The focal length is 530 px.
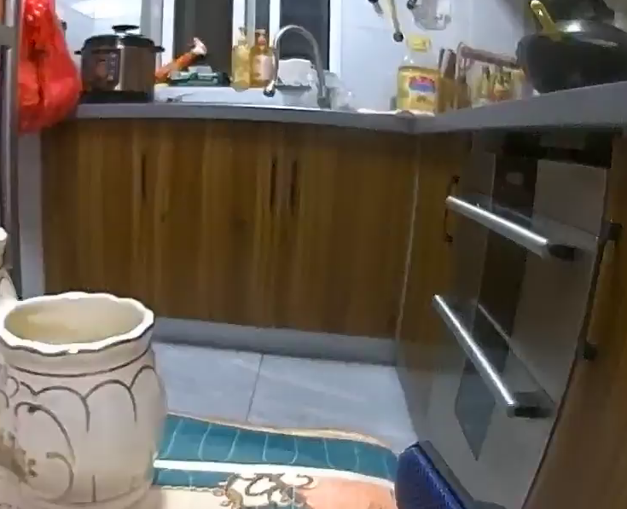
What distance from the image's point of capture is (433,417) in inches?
44.88

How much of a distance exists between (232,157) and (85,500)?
1.414 meters

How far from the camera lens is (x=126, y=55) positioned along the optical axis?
1.619 m

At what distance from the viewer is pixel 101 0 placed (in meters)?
1.834

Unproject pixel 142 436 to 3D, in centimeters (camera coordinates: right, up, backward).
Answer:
(-7.8, -8.6, -22.7)

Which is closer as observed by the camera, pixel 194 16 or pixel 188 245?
pixel 188 245

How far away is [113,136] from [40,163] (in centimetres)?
27.8

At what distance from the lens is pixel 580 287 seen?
0.568m

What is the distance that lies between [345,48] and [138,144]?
0.973 metres

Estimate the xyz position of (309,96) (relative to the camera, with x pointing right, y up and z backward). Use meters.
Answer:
(0.002, 0.604, -1.968)

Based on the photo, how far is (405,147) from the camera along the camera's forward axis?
155.5 cm

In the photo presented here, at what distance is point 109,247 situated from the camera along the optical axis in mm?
1616

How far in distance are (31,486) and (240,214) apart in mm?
1410

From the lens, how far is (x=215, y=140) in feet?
5.081

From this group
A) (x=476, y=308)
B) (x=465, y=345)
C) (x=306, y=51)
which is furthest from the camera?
(x=306, y=51)

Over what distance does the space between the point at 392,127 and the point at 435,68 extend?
1.605ft

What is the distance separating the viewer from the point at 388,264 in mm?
1631

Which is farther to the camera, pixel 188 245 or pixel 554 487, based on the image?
pixel 188 245

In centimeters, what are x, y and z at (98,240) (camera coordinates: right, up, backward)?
(-69.4, 5.2, -161.2)

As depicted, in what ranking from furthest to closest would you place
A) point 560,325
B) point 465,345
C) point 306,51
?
point 306,51 → point 465,345 → point 560,325

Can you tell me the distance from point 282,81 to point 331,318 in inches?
36.34

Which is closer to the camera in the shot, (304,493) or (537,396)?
(304,493)

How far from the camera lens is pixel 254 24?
6.996 ft
